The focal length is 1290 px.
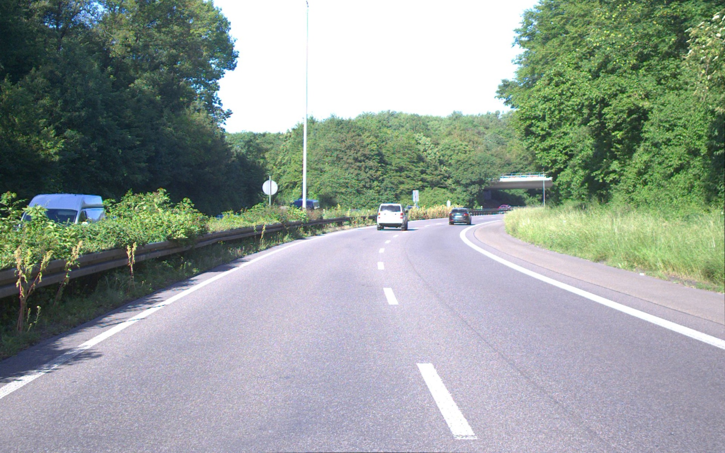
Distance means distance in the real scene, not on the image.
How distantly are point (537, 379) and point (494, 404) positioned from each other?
68.5 inches

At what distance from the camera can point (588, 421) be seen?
9642 mm

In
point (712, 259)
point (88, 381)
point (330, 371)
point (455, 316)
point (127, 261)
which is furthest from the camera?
point (712, 259)

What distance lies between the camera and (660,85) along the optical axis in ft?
176

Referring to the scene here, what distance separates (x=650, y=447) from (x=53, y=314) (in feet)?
32.9

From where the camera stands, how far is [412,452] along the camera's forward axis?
8.15m

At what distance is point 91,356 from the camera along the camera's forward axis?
1309 centimetres

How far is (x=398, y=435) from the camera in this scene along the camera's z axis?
8.88 m

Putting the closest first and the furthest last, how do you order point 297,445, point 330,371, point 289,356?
point 297,445, point 330,371, point 289,356

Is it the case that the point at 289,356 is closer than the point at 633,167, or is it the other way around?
the point at 289,356

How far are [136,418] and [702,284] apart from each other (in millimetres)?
20438

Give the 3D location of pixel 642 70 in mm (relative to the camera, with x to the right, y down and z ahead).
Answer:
(12471, -6643, 57027)

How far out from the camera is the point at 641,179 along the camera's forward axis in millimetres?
56040

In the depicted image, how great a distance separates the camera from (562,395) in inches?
428

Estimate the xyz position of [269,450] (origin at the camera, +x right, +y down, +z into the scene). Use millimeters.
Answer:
(-578, 1445, 8225)

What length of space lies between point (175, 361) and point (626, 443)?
5408 mm

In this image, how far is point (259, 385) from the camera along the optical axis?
1130cm

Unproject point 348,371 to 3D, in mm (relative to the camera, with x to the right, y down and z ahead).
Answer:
(-106, 1400, 12181)

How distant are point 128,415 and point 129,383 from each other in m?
1.62

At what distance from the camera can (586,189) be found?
246ft

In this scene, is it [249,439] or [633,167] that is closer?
[249,439]

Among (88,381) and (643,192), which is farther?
(643,192)

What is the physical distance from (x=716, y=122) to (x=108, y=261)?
28.7 m
